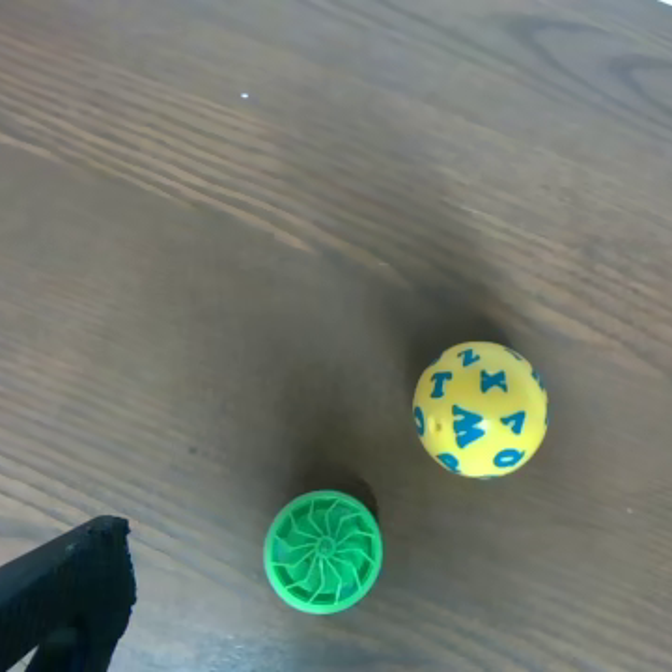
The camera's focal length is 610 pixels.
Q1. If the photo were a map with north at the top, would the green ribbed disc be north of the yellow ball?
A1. no

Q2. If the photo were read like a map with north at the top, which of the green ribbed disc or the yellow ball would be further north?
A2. the yellow ball

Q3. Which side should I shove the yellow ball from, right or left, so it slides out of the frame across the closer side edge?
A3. left

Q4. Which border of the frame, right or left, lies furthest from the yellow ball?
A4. left

